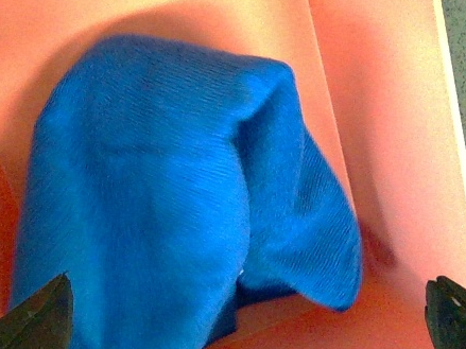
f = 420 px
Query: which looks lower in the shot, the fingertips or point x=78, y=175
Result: The fingertips
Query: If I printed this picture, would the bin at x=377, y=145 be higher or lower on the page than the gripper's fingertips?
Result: Higher
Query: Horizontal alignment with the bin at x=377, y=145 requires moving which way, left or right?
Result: Right
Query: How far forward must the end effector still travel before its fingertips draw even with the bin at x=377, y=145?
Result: Around 6.1in
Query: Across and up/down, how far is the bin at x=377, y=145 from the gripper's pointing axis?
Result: 3.6in right and 1.2in down
